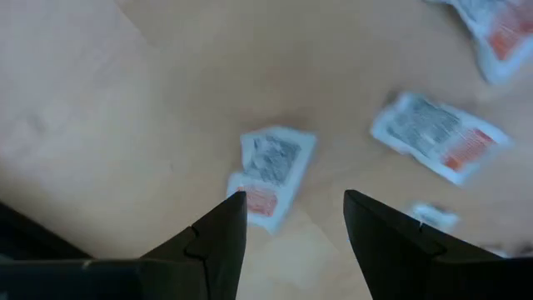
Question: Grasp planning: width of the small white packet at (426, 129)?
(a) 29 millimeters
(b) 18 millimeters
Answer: (a) 29 millimeters

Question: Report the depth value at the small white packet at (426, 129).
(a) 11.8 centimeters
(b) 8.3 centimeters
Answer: (a) 11.8 centimeters

